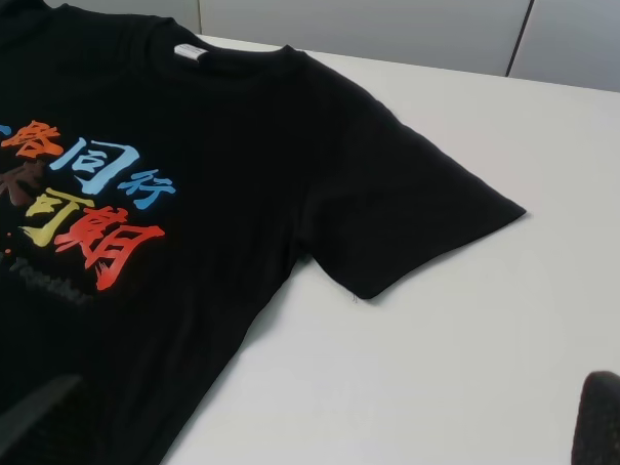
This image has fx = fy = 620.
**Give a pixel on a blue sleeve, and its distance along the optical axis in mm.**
I'd need a view that shows the blue sleeve, and this one doesn't.

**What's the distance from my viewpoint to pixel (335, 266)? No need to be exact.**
450 mm

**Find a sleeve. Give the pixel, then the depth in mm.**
(415, 212), 489 mm

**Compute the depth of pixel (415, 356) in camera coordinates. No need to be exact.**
410 mm

